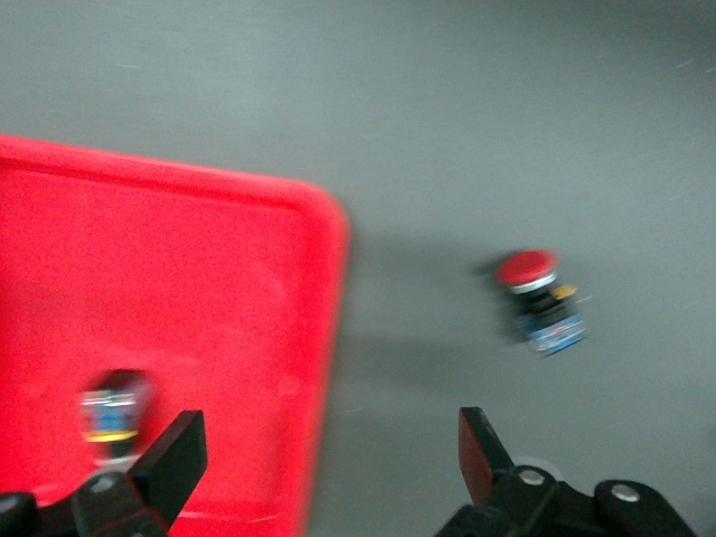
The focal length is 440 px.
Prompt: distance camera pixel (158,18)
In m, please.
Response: 0.28

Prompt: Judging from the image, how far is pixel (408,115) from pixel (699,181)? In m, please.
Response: 0.23

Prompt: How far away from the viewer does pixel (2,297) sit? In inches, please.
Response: 13

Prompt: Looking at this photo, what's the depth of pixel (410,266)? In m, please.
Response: 0.34

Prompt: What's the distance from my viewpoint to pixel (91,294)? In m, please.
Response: 0.33

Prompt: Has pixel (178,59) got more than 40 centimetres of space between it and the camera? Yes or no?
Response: No.

